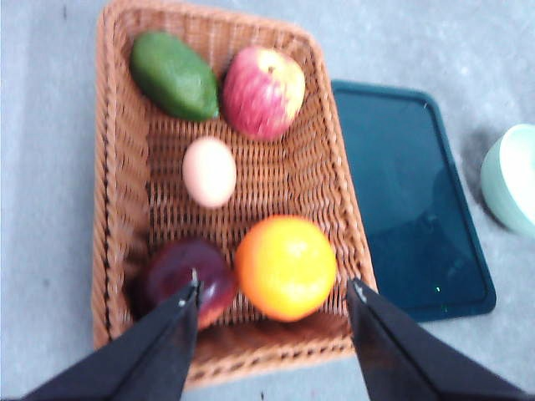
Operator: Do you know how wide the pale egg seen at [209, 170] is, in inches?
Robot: About 1.7 inches
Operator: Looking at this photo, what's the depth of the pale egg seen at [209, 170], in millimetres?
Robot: About 298 millimetres
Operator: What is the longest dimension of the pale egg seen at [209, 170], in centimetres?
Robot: About 6.0 centimetres
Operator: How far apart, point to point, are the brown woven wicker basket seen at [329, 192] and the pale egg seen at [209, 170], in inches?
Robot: About 4.1 inches
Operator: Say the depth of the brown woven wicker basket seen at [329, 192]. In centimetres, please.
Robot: About 32.9 centimetres
